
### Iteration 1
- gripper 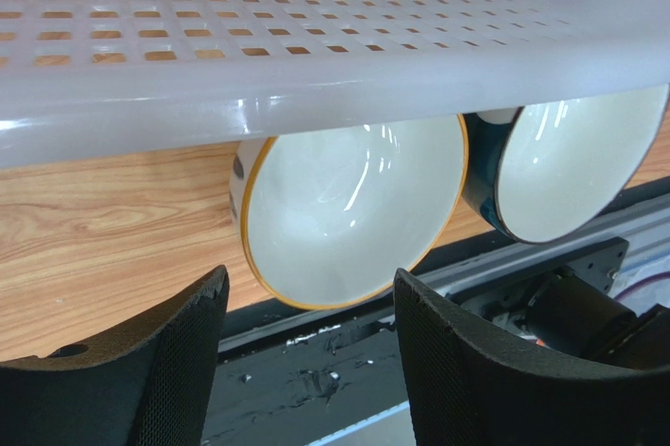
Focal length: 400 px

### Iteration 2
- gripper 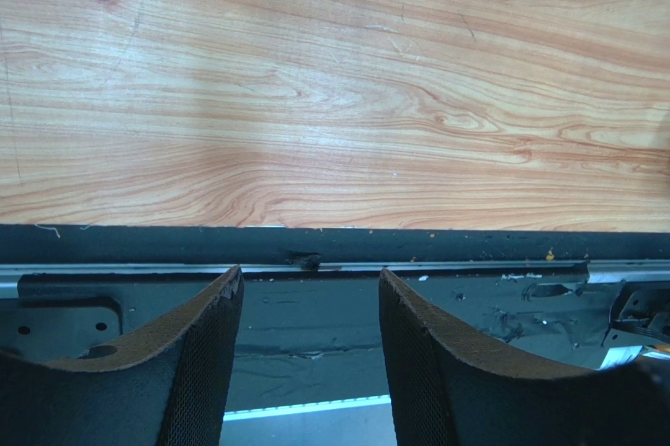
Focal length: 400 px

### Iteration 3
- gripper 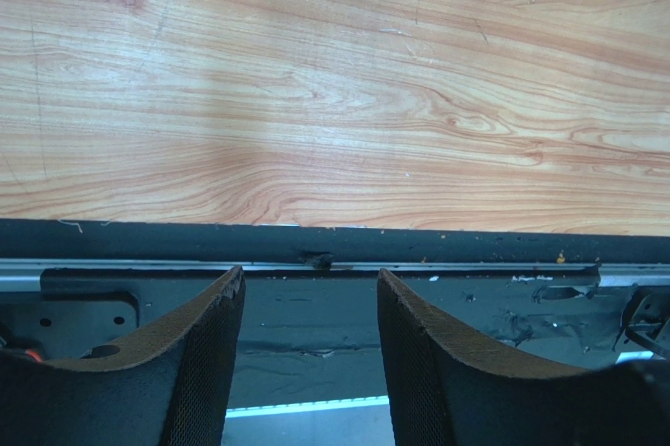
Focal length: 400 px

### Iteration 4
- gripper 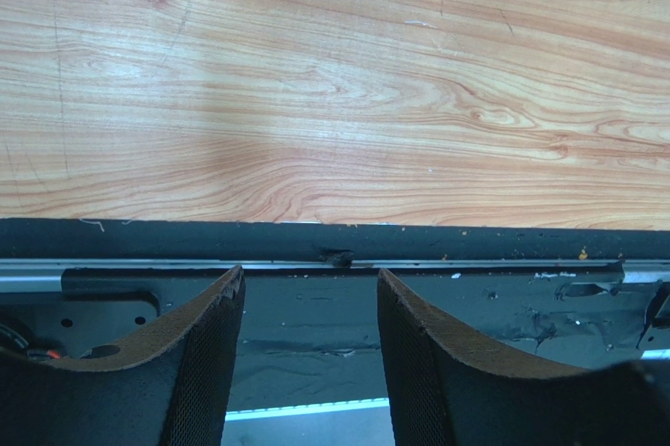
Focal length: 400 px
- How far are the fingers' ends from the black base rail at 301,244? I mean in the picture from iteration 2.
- 126 millimeters
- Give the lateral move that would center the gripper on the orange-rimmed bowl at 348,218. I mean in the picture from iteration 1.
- 19 millimeters to the right
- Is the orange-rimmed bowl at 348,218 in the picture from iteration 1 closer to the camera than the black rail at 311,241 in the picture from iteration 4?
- yep
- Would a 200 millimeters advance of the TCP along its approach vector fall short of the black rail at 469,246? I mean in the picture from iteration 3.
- nope
